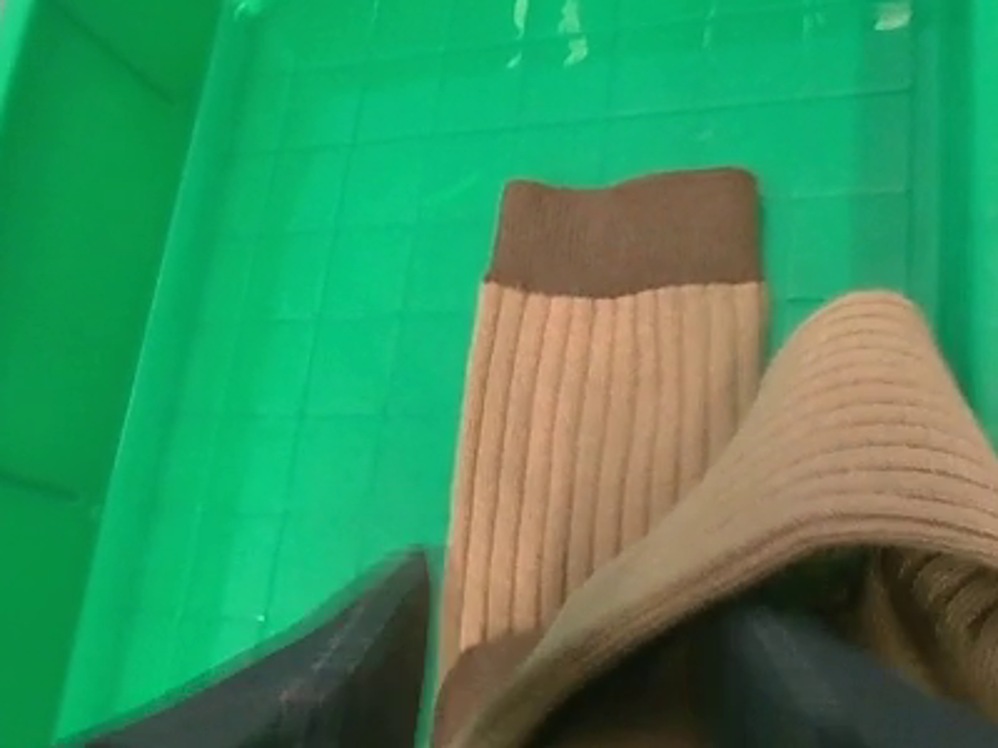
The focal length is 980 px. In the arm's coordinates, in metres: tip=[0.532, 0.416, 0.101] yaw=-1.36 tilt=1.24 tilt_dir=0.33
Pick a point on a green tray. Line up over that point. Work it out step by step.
Green tray: at (270, 83)
Where the gripper would land: (680, 656)
Offset right in the picture ~ -0.120 m
Offset up in the picture ~ 0.176 m
Picture right, in the arm's axes = (cos(yaw), sin(yaw)) = (cos(-1.36), sin(-1.36)) = (0.209, -0.978)
Picture up, in the arm's axes = (-sin(yaw), cos(yaw)) = (0.978, 0.209)
Move = offset right * picture right + offset up * picture up = -0.120 * (0.209, -0.978) + 0.176 * (0.978, 0.209) = (0.147, 0.154) m
Goal = tip + move = (0.532, 0.416) + (0.147, 0.154) = (0.679, 0.570) m
Length of the move = sqrt(0.147**2 + 0.154**2) = 0.213 m
Lined up before moving (within 0.02 m)? 0.213 >= 0.02, so no
